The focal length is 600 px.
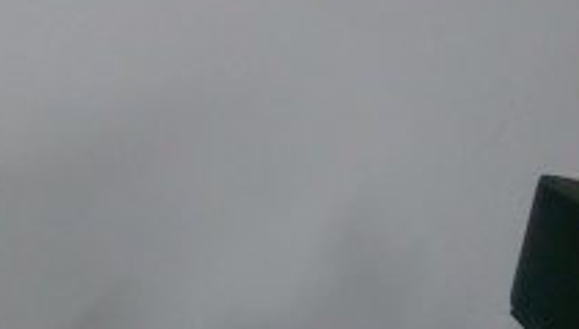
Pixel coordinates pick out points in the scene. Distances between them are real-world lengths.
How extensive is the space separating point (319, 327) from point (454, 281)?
1.38 inches

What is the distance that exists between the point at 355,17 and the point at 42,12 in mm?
96

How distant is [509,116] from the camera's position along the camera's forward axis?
0.181m

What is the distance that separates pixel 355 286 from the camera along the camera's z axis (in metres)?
0.135

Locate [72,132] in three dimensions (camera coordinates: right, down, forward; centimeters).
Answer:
(-5.5, -0.8, 14.5)

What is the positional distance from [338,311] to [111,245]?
52 millimetres

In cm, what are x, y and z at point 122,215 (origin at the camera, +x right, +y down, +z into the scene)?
(-3.9, 1.2, 13.3)

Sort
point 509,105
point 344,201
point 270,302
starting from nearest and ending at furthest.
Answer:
point 270,302, point 344,201, point 509,105

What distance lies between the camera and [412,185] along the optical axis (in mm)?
158

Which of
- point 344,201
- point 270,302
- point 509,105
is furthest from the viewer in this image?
point 509,105

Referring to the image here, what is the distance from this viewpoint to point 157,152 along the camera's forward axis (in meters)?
0.147

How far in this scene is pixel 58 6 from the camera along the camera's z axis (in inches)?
6.79

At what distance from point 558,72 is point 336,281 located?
0.108 metres

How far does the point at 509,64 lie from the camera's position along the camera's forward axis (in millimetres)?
196

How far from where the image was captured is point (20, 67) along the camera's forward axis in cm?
15.5

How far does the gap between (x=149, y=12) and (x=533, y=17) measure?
12.6cm

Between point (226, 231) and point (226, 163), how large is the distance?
0.020m

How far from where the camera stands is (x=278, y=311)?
0.417 ft

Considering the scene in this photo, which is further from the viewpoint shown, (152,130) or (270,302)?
(152,130)

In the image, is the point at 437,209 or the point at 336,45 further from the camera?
the point at 336,45

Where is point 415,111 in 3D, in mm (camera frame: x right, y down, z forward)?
(34, -15, 175)

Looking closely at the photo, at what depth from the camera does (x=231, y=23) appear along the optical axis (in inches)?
7.19

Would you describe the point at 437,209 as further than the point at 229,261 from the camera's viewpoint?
Yes
